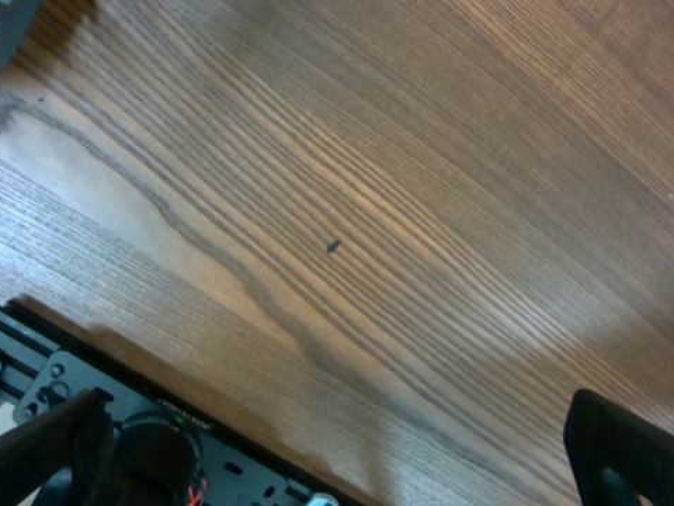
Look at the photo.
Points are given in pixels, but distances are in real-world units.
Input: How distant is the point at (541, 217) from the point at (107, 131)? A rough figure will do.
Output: 32 cm
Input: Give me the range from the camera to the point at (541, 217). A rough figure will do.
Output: 35 cm
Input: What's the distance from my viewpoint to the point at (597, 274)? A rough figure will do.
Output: 37 cm
